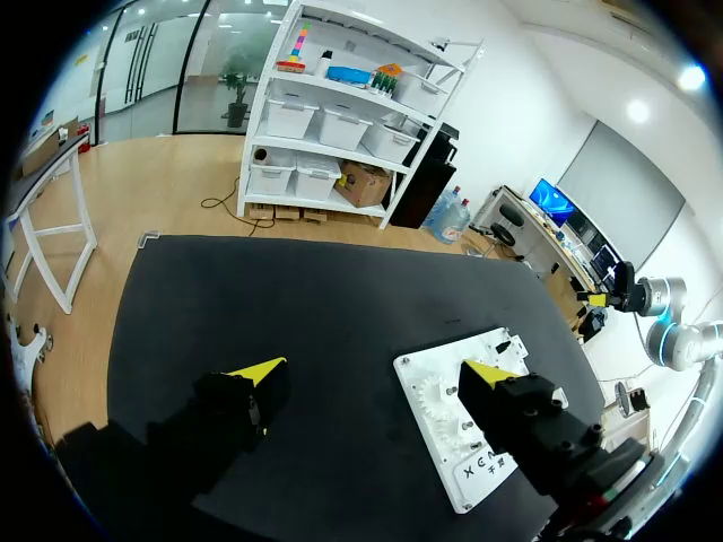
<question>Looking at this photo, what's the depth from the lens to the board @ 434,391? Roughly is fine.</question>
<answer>Looks like 10 inches.</answer>
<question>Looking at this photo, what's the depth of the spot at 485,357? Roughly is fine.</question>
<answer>Looks like 15 inches.</answer>
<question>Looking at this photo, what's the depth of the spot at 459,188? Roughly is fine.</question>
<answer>Looks like 85 inches.</answer>
